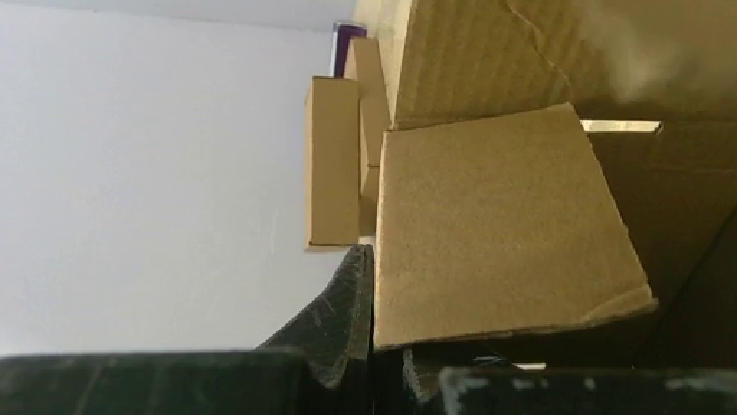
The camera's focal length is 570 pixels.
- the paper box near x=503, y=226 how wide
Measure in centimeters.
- Approximately 4.0 centimeters.
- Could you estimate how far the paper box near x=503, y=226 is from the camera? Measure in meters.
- It's about 0.094 meters away.
